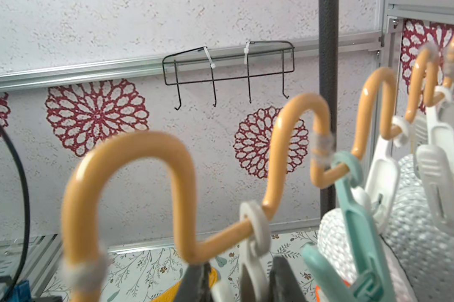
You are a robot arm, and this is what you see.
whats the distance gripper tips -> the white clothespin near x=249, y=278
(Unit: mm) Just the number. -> 16
